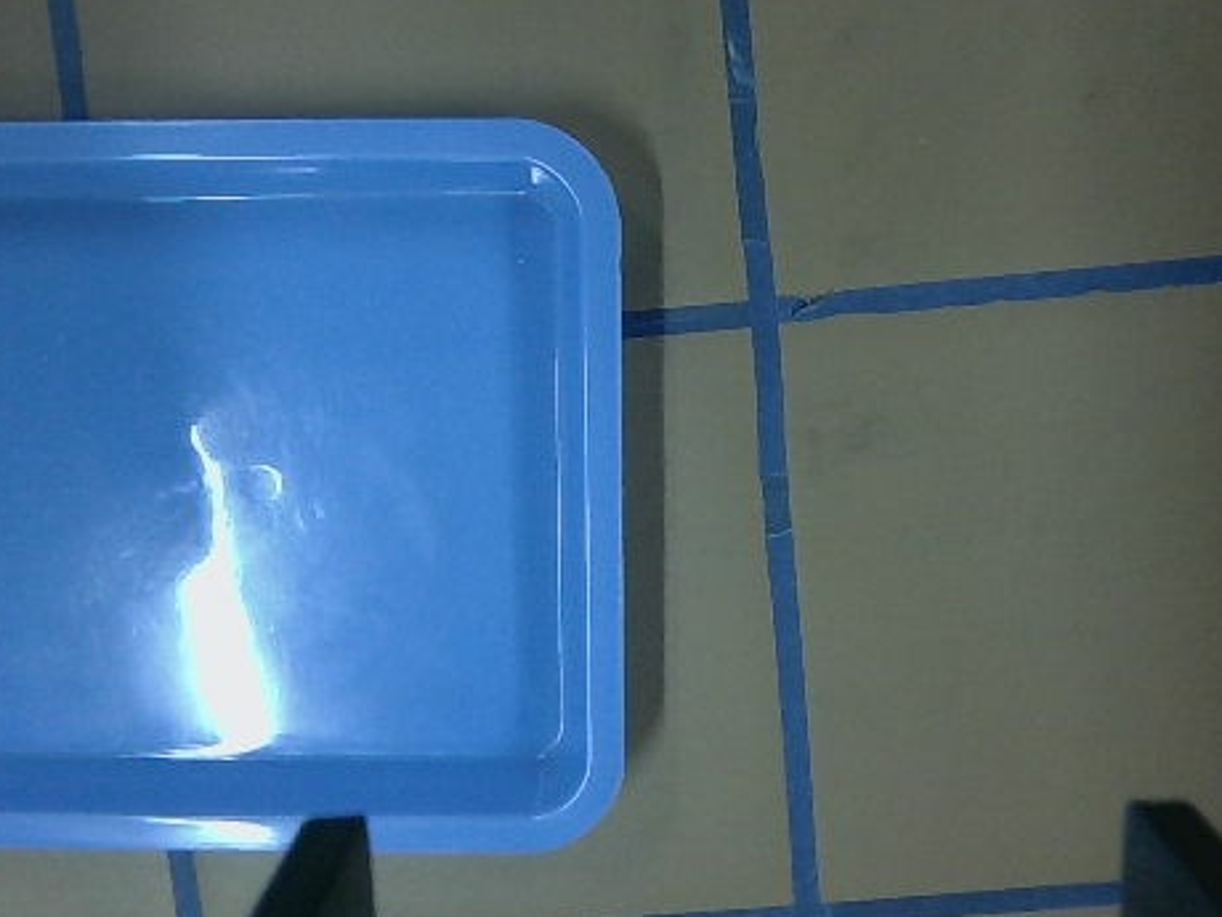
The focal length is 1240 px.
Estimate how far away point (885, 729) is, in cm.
47.7
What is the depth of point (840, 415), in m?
0.461
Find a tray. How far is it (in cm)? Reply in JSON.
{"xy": [208, 450], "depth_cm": 46.9}
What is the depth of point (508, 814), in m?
0.458
